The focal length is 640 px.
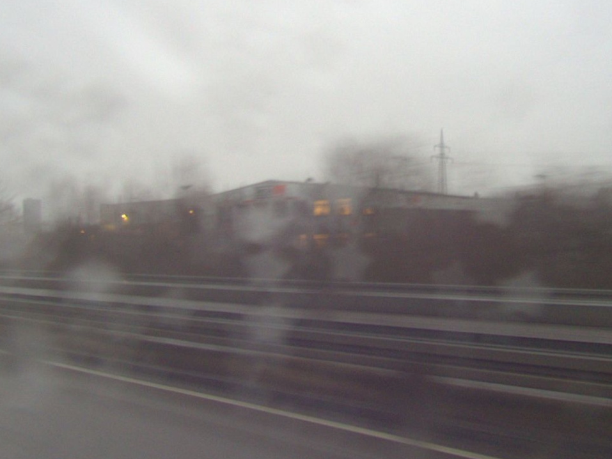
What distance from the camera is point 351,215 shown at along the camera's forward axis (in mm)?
26289

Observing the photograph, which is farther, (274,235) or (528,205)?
(274,235)

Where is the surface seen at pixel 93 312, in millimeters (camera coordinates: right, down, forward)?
(-3420, 1309, 10236)

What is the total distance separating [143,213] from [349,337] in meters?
32.0

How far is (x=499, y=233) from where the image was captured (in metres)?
20.8

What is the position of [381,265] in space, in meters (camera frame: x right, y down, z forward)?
(2.89, 1.36, 24.36)

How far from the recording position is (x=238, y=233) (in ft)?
113

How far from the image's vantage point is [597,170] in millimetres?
21916

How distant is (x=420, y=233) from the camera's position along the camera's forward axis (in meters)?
27.3

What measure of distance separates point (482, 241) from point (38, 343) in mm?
15314

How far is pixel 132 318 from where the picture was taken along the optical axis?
9.51 m

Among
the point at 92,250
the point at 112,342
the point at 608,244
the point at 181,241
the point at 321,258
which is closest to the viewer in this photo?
the point at 112,342

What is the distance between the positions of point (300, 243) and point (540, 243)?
33.3ft

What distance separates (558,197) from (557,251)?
1.65 meters

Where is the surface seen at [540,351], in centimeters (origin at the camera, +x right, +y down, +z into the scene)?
(226, 114, 613)

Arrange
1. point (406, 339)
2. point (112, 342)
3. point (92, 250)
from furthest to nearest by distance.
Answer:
point (92, 250)
point (112, 342)
point (406, 339)

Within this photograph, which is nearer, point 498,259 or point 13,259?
point 498,259

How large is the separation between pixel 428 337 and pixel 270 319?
254 cm

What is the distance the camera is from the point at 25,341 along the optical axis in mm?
11576

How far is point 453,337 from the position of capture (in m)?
6.80

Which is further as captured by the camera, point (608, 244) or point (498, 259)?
point (498, 259)

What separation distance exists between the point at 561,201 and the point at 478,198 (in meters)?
5.09

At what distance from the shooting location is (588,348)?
5.90m
